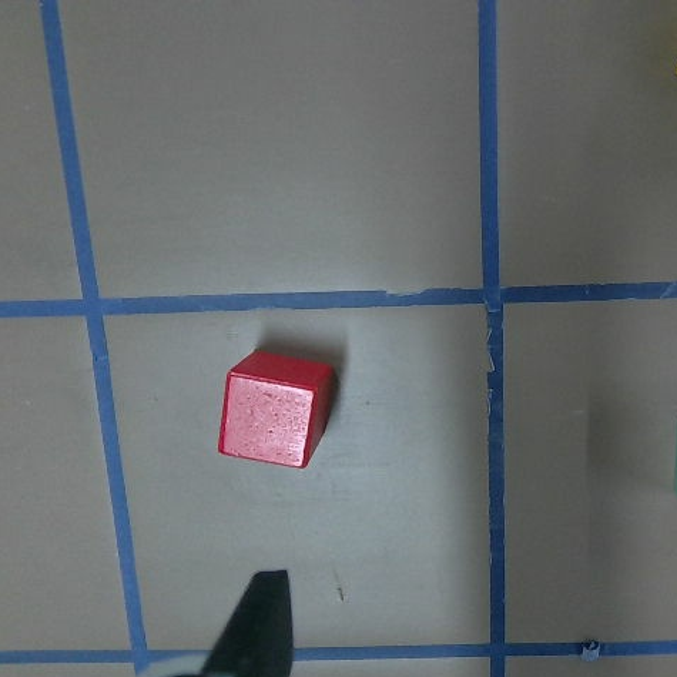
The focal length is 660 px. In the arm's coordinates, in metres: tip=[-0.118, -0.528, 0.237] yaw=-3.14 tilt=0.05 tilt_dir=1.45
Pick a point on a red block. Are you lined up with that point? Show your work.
Red block: pixel (278, 395)
Where the gripper would land: (461, 372)
Offset right in the image: about -0.098 m
Offset up in the image: about 0.000 m
Image right, in the arm's axes = (cos(yaw), sin(yaw)) = (cos(-3.14), sin(-3.14)) = (-1.000, -0.002)
Image up, in the arm's axes = (-sin(yaw), cos(yaw)) = (0.002, -1.000)
Move = offset right * image right + offset up * image up = -0.098 * (-1.000, -0.002) + 0.000 * (0.002, -1.000) = (0.098, 0.000) m
New position = tip + move = (-0.118, -0.528) + (0.098, 0.000) = (-0.020, -0.528) m
Length of the move = sqrt(0.098^2 + 0.000^2) = 0.098 m
Lined up (within 0.02 m)? 0.098 >= 0.02, so no
